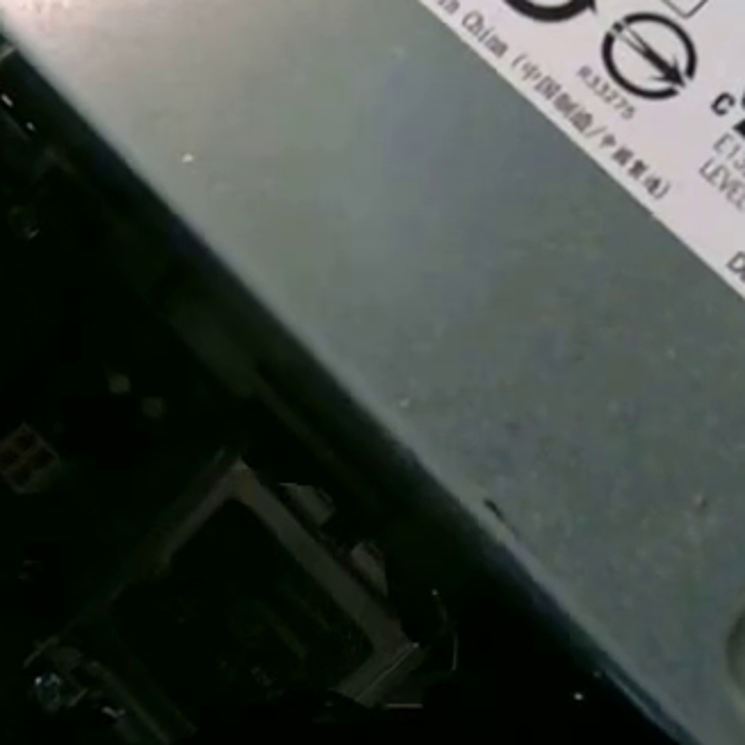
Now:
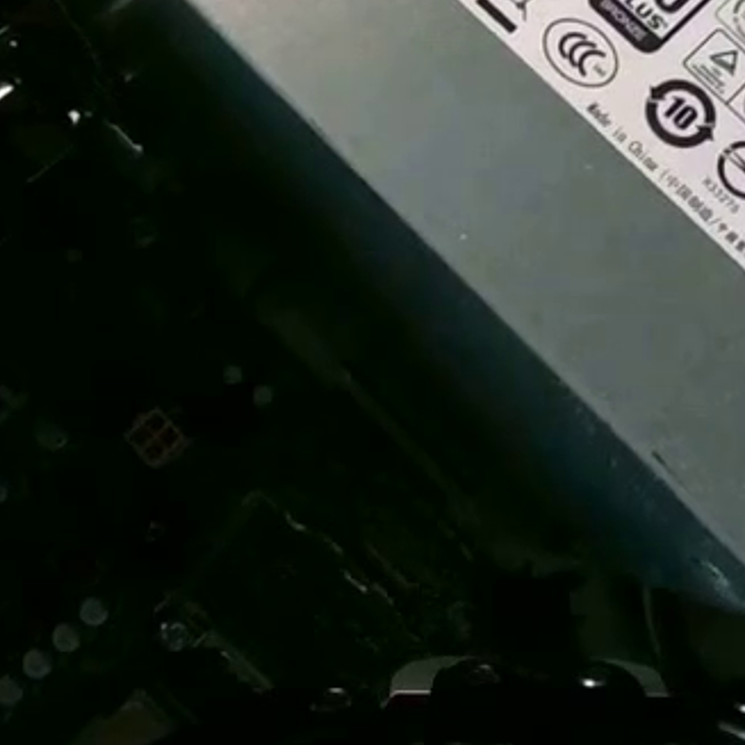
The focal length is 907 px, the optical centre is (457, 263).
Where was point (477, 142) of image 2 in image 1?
[223, 13]
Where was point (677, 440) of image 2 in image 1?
[528, 479]
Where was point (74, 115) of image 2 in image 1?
out of view
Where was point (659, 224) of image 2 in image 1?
[508, 136]
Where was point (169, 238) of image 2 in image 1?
[55, 228]
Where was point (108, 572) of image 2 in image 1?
out of view
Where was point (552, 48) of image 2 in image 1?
out of view
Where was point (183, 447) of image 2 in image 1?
[63, 471]
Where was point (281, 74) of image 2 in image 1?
out of view
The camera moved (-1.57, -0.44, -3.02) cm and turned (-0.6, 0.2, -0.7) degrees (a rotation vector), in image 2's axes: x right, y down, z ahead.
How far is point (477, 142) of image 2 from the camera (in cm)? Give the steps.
Match in image 1: (223, 13)
Lens distortion: small
Without the rotation = (223, 13) rotated by (0.6, -0.2, 0.7) degrees = (222, 0)
Shift in x = 222 - 477 = -255 px
Pixels from centre = 222 - 457 = -235 px
Depth = (focal length * move right - pixels from centre * move ahead) / shift = (907 * (-1.57) - (-235) * (-3.02)) / (-255) = (-1423.99 - 709.7) / (-255) = -2133.69 / (-255) = 8.4 cm
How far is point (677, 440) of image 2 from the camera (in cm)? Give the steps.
Match in image 1: (528, 479)
Lens distortion: small
Without the rotation = (528, 479) rotated by (0.6, -0.2, 0.7) degrees = (522, 470)
Shift in x = 522 - 677 = -155 px
Pixels from centre = 522 - 457 = 65 px
Depth = (focal length * move right - pixels from centre * move ahead) / shift = (907 * (-1.57) - 65 * (-3.02)) / (-155) = (-1423.99 - (-196.3)) / (-155) = -1227.69 / (-155) = 7.9 cm
